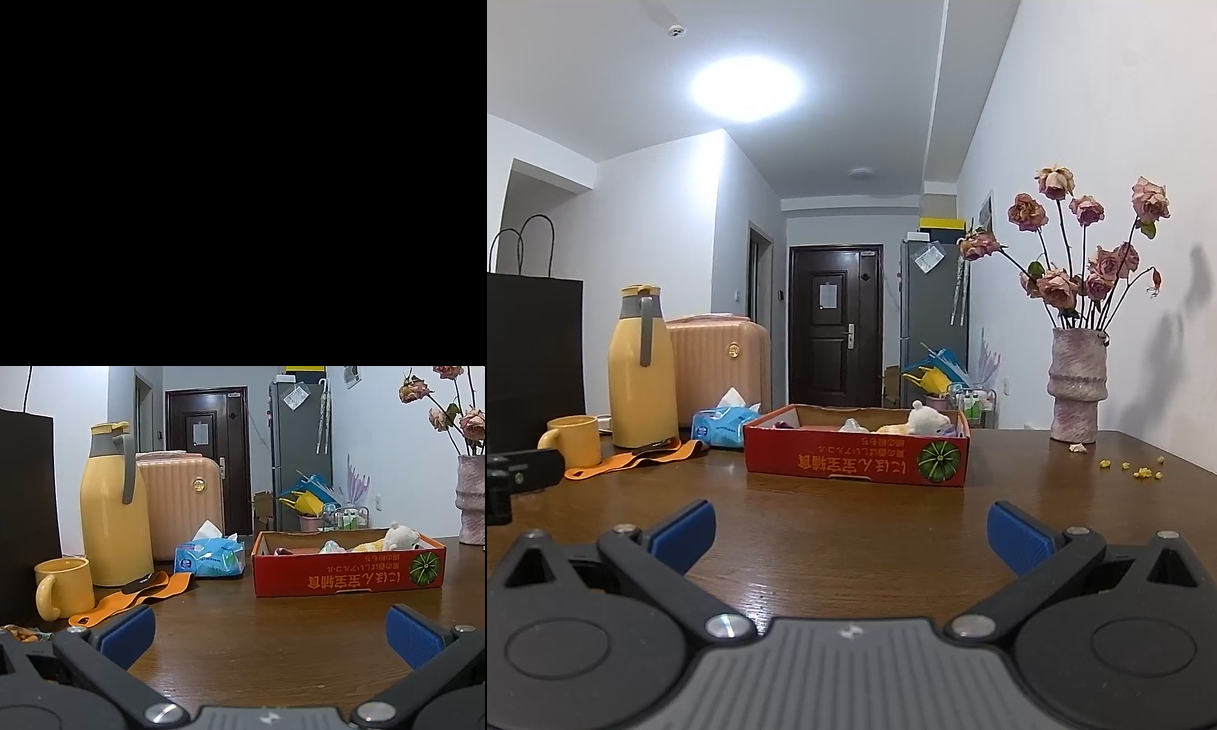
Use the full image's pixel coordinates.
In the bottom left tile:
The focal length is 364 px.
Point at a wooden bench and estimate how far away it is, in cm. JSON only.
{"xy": [298, 640], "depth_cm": 42.1}
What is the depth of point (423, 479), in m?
1.595
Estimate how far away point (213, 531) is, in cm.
71.9
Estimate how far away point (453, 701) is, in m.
0.058
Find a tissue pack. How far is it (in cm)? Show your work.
Pixel: (208, 559)
Opposite edges: (175, 558), (244, 558)
Size in pixels = 244 - 175 = 69 px
Physical size: about 13.3 cm
Distance from the camera = focal length * physical size / size in pixels = 364 * 13.3 / 69 = 70.2 cm
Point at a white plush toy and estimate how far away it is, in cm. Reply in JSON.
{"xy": [402, 536], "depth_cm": 60.8}
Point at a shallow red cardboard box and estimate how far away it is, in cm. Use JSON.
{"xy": [348, 575], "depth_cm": 56.5}
